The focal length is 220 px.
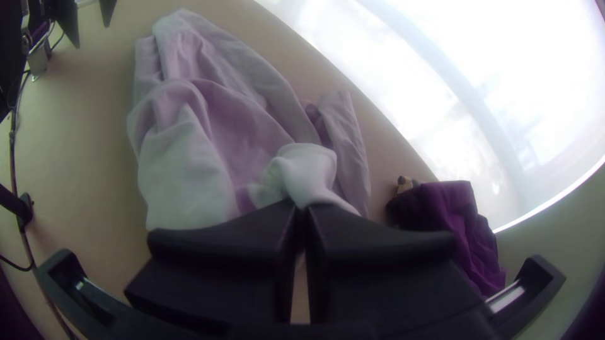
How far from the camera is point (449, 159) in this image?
0.62 metres

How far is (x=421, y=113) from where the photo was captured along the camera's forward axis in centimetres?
63.1

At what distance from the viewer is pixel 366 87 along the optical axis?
72.0 centimetres

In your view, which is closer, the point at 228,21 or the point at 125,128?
the point at 125,128

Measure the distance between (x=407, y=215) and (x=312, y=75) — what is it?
0.35 meters

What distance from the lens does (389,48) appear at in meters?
0.60

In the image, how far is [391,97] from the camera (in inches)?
26.67

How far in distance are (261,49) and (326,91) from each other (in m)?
0.18

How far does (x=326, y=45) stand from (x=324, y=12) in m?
0.13

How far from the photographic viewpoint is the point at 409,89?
62.4 cm

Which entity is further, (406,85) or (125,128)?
(406,85)

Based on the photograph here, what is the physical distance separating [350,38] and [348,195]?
56.3 cm

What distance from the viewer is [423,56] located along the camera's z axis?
545 millimetres

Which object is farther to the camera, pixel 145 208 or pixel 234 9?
pixel 234 9

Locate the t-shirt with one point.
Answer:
[220,133]

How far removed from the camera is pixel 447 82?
0.53 metres

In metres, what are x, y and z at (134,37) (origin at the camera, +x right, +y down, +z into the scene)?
(-0.369, -0.234, 0.320)

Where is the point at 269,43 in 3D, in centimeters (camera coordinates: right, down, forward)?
(-8.2, -24.6, 48.0)
